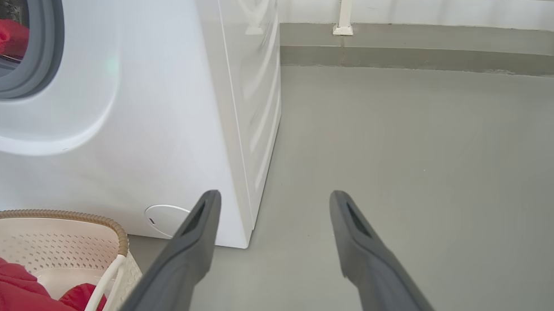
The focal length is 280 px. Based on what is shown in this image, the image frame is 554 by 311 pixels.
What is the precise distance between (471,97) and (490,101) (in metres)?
0.053

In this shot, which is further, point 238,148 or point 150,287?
point 238,148

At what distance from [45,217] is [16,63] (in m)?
0.225

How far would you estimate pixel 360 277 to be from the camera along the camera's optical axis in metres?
0.080

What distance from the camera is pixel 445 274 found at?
1.496 ft

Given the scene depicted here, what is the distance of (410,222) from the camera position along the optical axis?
1.765 ft

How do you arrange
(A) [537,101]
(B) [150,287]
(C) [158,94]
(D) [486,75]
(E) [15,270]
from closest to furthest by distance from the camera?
(B) [150,287]
(C) [158,94]
(E) [15,270]
(A) [537,101]
(D) [486,75]

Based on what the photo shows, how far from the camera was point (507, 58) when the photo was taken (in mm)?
942

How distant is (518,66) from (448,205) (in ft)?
2.375

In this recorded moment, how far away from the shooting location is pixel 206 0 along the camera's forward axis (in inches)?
9.15

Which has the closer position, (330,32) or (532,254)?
(532,254)

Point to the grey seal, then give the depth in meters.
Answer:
(39, 65), 0.296 meters

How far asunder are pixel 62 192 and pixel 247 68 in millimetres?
361

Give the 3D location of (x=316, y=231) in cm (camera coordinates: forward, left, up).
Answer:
(52.8, -7.6, -14.8)

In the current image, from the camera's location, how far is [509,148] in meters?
0.690

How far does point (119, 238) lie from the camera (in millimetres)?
356

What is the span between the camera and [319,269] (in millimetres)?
470

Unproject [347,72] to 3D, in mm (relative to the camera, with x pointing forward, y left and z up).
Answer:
(1022, -250, 297)
